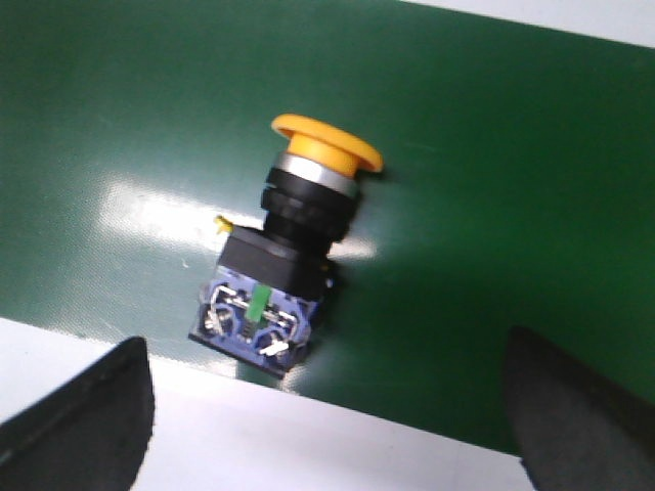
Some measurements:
Depth-wise, along the approach, the industrial push button seen at (x=292, y=247) lies in front of the fingers by 5.0 centimetres.
Aligning the TCP with the industrial push button seen at (x=292, y=247) requires a shift to the left.
In the gripper's own frame, the industrial push button seen at (x=292, y=247)'s up/down displacement from the approach line is 1.1 centimetres up.
